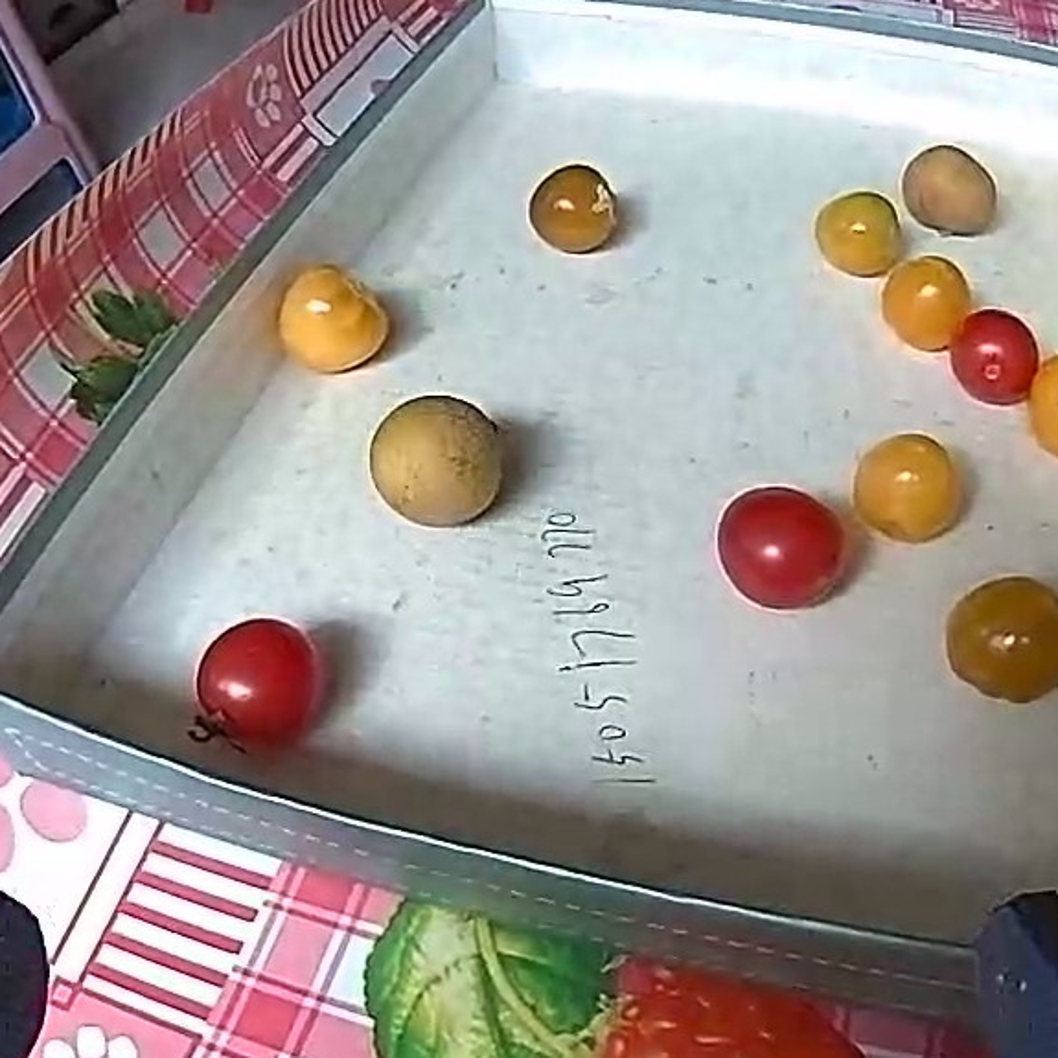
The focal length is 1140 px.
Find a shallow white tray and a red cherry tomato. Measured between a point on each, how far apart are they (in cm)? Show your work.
Shallow white tray: pixel (563, 724), depth ~ 19.7 cm
Red cherry tomato: pixel (777, 540), depth ~ 19.6 cm
Gap across the image ~ 4.9 cm
Depth gap = 19.7 - 19.6 = 0.1 cm
Distance = sqrt(gap across the image**2 + depth gap**2) = sqrt(4.9**2 + 0.1**2) = 4.9 cm
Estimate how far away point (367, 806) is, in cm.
19.0
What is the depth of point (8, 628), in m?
0.19
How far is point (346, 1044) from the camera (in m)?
0.17
